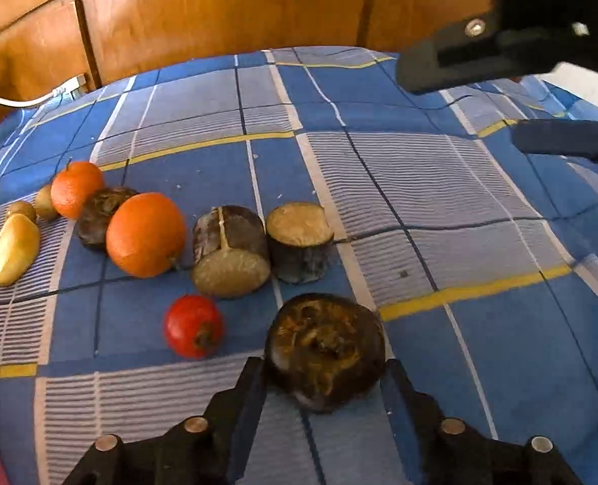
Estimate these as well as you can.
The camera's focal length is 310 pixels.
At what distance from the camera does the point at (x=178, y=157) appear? 211 millimetres
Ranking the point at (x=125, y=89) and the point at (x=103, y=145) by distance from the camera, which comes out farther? The point at (x=125, y=89)
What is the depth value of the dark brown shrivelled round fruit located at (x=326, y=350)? 104 millimetres
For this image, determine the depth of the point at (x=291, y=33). 370 millimetres
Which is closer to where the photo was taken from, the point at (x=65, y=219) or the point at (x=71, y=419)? The point at (x=71, y=419)
